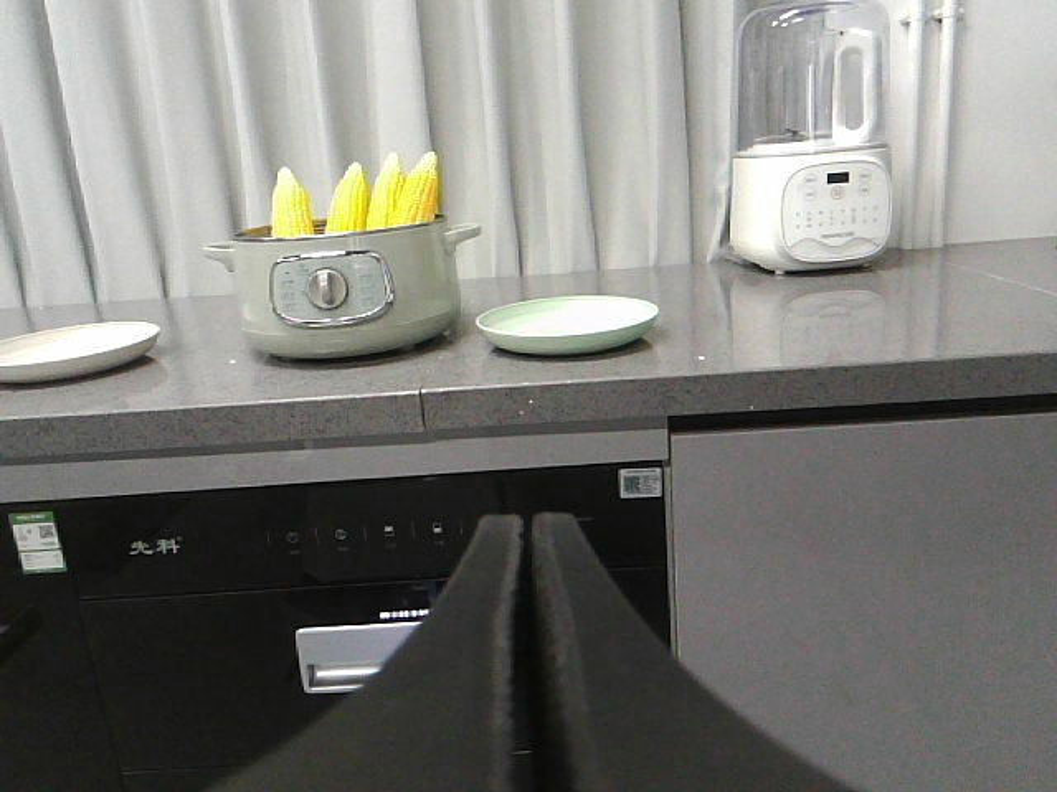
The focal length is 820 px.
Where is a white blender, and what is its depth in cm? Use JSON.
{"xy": [813, 172], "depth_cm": 109.8}
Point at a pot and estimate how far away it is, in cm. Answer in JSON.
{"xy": [360, 292], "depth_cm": 81.5}
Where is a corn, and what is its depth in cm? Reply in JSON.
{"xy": [291, 205], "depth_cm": 94.9}
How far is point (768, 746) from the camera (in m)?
0.066
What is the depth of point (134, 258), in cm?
137.3
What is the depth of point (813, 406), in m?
0.742
